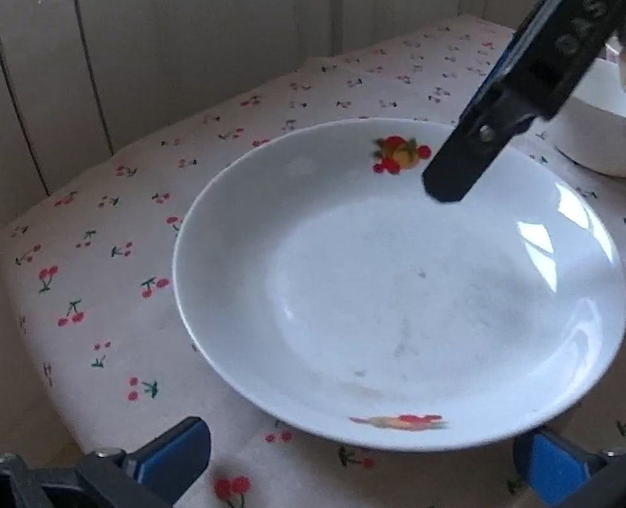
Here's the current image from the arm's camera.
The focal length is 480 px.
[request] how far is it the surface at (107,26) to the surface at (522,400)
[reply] The direct distance between the surface at (107,26) and the surface at (522,400) works out to 0.493 metres.
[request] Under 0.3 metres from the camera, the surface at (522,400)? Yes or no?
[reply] Yes
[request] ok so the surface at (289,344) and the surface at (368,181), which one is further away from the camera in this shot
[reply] Of the surface at (289,344) and the surface at (368,181), the one sitting further away is the surface at (368,181).
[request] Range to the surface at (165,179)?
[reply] The distance between the camera and the surface at (165,179) comes out to 0.272 metres.
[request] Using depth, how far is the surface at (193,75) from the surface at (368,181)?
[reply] The distance from the surface at (193,75) to the surface at (368,181) is 0.386 metres.
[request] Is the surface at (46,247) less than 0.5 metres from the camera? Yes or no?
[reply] Yes
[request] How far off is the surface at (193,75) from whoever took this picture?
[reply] In camera coordinates, the surface at (193,75) has a depth of 0.540 metres.
